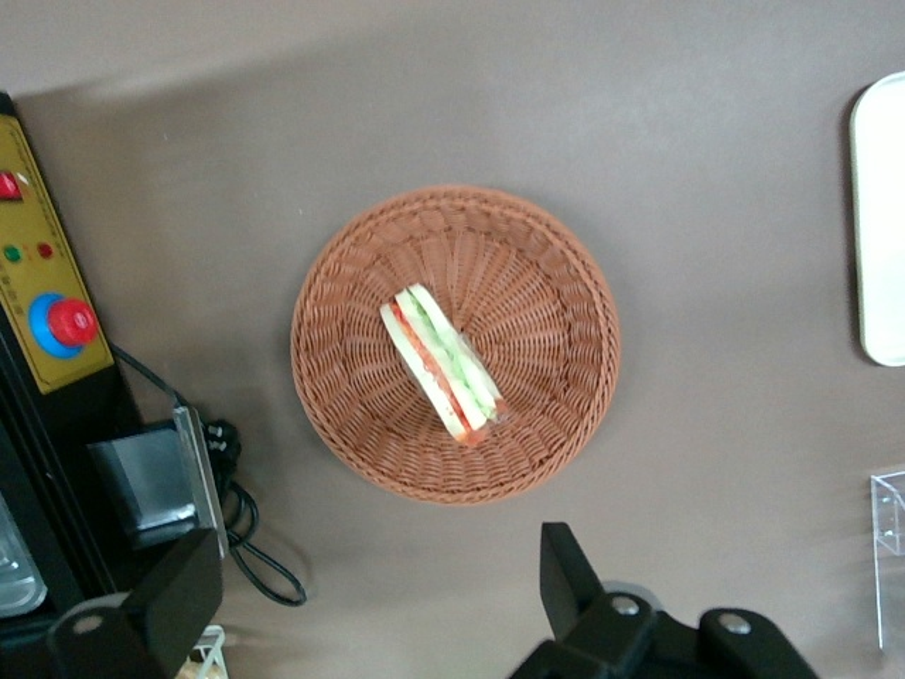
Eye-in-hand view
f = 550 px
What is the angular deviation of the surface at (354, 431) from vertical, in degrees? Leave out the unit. 32
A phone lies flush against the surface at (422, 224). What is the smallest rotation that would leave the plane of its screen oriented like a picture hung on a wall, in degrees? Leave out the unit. 31
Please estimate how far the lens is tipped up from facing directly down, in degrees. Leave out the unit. 14
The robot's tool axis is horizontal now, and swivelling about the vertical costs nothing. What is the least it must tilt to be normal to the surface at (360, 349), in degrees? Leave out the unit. 86
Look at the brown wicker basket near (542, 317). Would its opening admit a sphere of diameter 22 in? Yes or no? No.
